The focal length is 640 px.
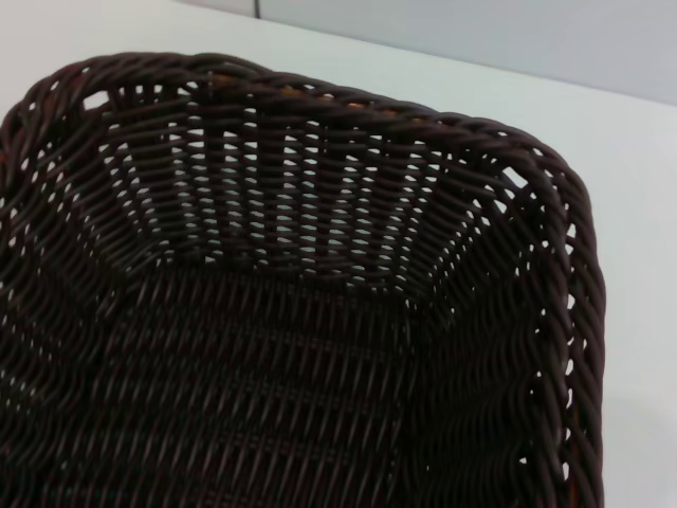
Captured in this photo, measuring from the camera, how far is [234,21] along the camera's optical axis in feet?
1.374

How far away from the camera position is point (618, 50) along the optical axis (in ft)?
1.224

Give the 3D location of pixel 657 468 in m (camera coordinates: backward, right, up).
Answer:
(-0.267, 0.129, -0.088)

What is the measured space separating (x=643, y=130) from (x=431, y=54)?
137mm

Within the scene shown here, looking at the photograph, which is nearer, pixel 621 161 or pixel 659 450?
pixel 659 450

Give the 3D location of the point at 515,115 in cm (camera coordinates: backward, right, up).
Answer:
(-38.7, 10.2, 8.4)

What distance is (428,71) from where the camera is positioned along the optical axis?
0.404 m

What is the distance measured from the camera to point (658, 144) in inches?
14.88

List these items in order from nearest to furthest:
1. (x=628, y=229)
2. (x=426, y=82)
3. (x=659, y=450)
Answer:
(x=659, y=450) < (x=628, y=229) < (x=426, y=82)

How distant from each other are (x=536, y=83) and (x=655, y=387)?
202mm

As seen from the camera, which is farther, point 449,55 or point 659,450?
point 449,55

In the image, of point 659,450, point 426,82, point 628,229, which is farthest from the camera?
point 426,82

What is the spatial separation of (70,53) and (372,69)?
0.184m

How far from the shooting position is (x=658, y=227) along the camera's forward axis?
343 millimetres

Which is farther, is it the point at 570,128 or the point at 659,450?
the point at 570,128

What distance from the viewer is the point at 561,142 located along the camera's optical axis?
375 mm

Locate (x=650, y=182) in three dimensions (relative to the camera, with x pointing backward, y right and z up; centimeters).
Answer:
(-36.0, 16.9, 4.1)

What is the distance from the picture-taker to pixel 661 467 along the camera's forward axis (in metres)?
0.267

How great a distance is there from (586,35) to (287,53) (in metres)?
0.179

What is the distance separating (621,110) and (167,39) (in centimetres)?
28.3

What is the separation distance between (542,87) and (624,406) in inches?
8.14

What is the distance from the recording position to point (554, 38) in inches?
14.86

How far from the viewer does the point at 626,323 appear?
308 millimetres
